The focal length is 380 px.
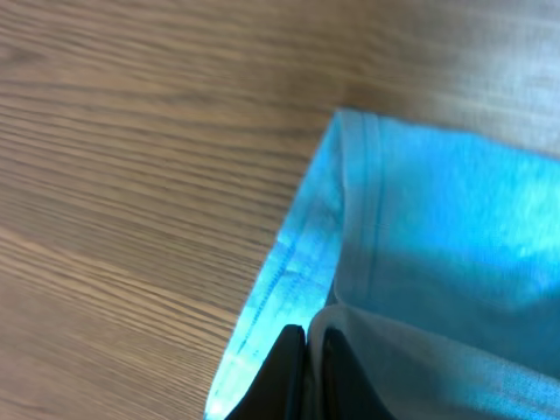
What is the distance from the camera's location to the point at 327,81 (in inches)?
6.58

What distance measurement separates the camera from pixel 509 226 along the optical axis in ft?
0.50

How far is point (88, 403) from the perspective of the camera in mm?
314

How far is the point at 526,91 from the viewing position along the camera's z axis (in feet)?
0.46

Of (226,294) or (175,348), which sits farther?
(175,348)

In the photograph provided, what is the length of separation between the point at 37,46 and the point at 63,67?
0.059ft

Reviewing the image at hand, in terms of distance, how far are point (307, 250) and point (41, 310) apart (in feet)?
0.72

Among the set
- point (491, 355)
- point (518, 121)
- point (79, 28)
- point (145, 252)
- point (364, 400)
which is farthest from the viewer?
point (145, 252)

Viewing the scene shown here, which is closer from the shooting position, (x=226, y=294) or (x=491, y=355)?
(x=491, y=355)

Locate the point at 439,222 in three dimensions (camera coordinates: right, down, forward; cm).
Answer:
(7.2, 0.6, 16.5)

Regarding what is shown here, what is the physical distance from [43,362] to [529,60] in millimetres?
379

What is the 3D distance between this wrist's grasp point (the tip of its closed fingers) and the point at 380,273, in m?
0.10

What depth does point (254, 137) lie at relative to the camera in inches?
7.43

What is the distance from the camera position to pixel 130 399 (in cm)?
29.4

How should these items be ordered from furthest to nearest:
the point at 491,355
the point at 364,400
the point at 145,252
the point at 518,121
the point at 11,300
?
the point at 11,300
the point at 145,252
the point at 491,355
the point at 518,121
the point at 364,400

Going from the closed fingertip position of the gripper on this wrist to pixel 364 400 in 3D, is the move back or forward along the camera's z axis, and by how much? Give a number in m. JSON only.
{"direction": "back", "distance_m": 0.036}

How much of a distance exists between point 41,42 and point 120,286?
0.486ft

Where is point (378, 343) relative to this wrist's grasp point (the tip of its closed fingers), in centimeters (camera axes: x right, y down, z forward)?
(4.1, 3.3, 9.0)

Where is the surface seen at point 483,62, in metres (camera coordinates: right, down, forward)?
(0.081, -0.059, 0.143)

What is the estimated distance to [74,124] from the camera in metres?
0.23

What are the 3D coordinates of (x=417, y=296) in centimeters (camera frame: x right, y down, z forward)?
(6.7, 4.2, 17.9)

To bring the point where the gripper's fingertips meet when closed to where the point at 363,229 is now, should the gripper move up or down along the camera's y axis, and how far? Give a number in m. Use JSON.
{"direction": "up", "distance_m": 0.025}

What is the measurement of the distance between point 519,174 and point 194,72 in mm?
156

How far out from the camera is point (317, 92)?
0.559 feet

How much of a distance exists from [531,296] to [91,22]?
25.1cm

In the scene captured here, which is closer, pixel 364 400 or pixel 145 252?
pixel 364 400

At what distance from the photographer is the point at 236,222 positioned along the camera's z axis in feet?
0.68
